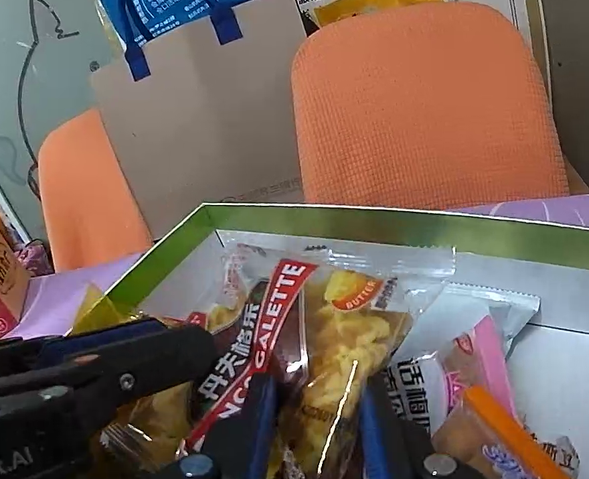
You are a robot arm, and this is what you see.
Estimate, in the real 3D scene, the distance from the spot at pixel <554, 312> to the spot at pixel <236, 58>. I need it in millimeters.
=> 598 millimeters
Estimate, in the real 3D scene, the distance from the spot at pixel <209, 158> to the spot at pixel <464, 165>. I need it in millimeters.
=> 430 millimeters
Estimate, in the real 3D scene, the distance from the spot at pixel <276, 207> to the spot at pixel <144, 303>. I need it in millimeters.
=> 107 millimeters
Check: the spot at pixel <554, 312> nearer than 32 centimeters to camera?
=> yes
